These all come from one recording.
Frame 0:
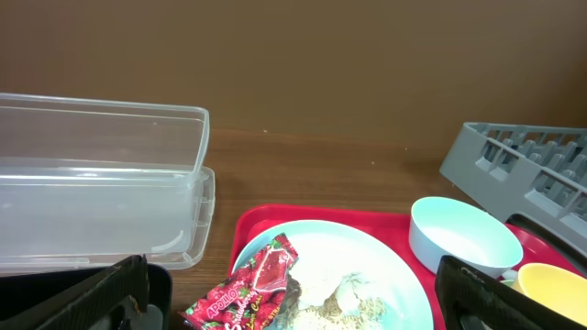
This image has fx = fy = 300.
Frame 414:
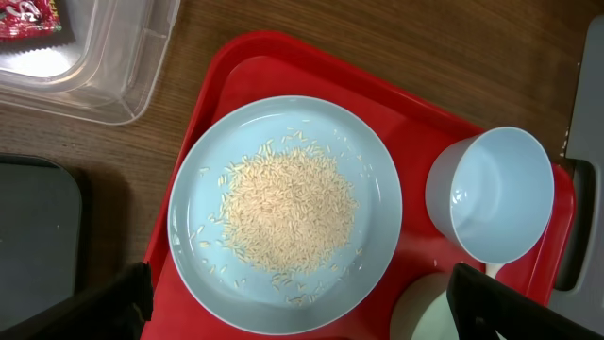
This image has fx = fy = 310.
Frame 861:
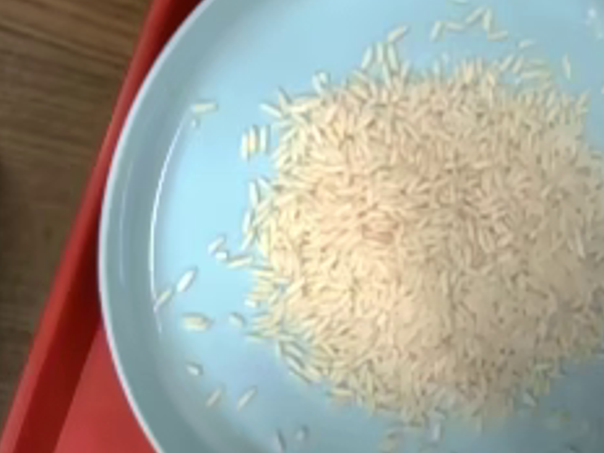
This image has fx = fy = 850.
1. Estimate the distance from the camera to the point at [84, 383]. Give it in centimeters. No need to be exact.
23 centimetres
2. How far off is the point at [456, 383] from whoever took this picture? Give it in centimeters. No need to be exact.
24 centimetres
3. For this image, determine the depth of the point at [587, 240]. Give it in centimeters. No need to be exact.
24 centimetres
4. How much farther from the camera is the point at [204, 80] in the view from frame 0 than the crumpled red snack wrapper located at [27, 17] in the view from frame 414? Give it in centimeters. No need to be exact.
37 centimetres
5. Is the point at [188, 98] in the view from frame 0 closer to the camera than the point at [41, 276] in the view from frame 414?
nope
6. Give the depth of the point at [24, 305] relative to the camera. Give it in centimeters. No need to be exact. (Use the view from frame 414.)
20 centimetres
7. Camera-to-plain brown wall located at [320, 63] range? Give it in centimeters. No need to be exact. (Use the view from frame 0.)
56 centimetres
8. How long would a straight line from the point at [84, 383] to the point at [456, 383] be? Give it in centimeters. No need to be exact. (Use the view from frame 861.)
10 centimetres
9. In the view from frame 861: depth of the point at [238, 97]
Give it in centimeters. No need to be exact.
22 centimetres
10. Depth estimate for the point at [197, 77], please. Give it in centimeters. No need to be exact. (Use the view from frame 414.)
23 centimetres
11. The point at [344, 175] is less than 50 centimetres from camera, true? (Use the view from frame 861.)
yep
